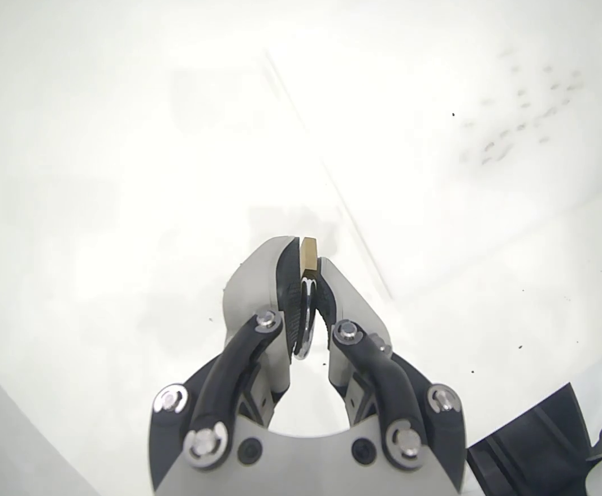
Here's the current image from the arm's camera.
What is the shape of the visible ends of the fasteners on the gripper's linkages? Round
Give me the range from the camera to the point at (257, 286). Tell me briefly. Looks like 9.3 cm.
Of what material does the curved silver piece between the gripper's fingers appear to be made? Shiny metal
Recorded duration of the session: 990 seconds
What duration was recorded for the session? The recorded duration of the session was 990 seconds.
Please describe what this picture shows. A two-fingered robotic gripper holds a small object above a white surface that bears faint marks, with a black object partly visible in the lower right corner.
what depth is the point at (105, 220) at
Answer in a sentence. It's roughly 18.9 cm from the lens.
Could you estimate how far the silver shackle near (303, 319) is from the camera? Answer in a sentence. I'd estimate 10.9 cm.
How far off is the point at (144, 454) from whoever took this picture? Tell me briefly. Around 21.5 cm.
